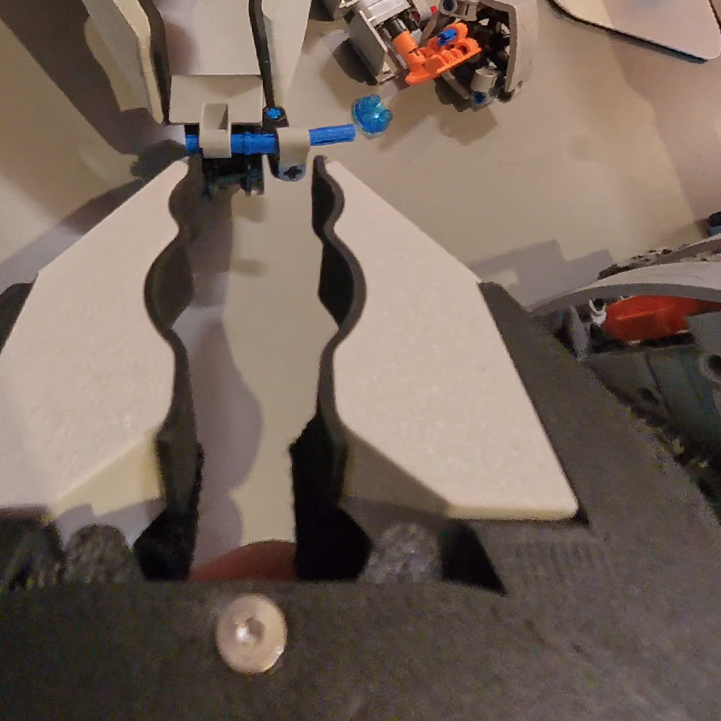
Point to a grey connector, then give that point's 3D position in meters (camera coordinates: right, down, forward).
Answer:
(290,153), at (-0.019, -0.054, 0.144)

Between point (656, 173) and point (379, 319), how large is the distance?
295mm

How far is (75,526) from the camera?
6.5 cm

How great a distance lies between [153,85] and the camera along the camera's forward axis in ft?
0.430

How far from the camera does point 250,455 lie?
18.2cm

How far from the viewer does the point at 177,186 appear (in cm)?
10.8

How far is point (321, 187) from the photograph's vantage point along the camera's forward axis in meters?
0.120

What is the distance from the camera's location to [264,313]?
0.622 feet

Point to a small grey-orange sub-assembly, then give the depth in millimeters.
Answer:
(432, 33), 237 millimeters

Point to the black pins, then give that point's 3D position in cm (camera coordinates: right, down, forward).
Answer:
(232, 172), at (-3.6, -5.3, 15.4)

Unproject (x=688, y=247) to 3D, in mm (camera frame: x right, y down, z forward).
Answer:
(103, -41, 211)

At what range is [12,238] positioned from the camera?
5.80 inches

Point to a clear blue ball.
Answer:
(372,123)

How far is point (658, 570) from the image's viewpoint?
70 millimetres

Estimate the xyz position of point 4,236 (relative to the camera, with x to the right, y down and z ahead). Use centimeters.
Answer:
(-9.8, -3.4, 14.6)

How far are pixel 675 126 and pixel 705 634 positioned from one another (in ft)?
1.161
